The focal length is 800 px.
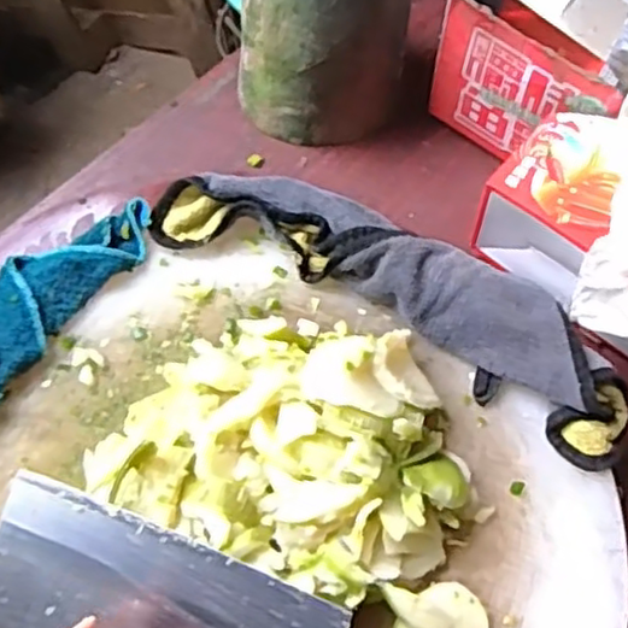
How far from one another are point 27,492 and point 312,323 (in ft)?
0.667

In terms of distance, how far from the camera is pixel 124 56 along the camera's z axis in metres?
2.036

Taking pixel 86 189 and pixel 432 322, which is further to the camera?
pixel 86 189

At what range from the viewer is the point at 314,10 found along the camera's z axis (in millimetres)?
596

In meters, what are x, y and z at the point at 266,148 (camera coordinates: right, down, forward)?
(-0.039, -0.146, 0.706)

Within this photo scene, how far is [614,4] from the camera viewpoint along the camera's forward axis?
0.567 meters

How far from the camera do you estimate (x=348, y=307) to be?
1.876 feet

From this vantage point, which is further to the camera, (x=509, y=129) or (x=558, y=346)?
(x=509, y=129)

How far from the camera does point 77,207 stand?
689mm

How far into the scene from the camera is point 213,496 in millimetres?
472

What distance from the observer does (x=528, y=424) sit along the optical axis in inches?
20.68

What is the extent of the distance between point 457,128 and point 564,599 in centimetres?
39.3

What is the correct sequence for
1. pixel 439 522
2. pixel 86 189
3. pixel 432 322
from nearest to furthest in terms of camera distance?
pixel 439 522 → pixel 432 322 → pixel 86 189

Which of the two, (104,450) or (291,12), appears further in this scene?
(291,12)

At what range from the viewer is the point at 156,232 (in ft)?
1.983

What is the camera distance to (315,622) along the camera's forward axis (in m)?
0.441

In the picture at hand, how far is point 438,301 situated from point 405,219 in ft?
0.469

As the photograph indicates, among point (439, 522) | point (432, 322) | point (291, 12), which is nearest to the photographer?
point (439, 522)

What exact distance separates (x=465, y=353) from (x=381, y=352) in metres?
0.069

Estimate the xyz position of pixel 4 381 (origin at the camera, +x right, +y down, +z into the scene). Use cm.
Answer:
(-19.8, 4.2, 55.4)

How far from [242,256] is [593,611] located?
0.334 meters

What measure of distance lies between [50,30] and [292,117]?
150.0 centimetres

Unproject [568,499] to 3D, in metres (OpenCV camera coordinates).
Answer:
(0.162, 0.117, 0.503)
